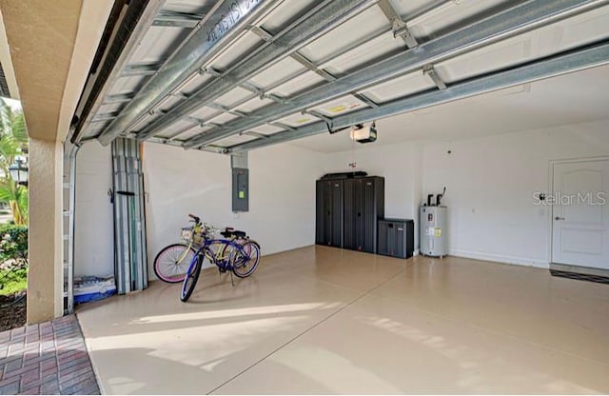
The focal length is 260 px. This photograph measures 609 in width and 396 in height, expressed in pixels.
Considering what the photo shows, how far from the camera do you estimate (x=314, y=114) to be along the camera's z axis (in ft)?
10.9

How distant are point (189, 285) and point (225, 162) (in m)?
2.64

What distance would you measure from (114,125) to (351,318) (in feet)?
11.6

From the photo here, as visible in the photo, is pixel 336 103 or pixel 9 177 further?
pixel 9 177

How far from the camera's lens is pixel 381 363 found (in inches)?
87.4

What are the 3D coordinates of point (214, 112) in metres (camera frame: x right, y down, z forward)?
(-1.12, -1.06, 3.26)

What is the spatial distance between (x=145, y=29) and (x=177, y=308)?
312 centimetres

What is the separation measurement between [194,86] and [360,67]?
1561 mm

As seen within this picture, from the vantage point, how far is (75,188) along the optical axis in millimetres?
3648

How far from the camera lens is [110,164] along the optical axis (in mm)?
3955

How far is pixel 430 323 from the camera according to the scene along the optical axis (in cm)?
290

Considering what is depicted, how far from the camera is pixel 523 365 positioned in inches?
86.1

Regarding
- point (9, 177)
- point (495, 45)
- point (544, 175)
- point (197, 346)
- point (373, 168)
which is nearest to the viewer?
point (495, 45)

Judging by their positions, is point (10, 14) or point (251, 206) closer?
point (10, 14)

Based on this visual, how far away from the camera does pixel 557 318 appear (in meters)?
3.01

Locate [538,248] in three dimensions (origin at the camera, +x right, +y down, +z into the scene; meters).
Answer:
(4.63, 1.01, 5.21)

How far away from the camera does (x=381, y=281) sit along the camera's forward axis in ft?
14.3

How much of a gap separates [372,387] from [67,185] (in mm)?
3989

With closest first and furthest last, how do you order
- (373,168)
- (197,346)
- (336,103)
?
(197,346), (336,103), (373,168)

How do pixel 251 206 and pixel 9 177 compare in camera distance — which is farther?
pixel 251 206

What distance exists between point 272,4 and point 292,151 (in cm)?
570

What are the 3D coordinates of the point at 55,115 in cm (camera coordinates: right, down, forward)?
(-203, -67, 214)

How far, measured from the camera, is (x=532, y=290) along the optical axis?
390 centimetres
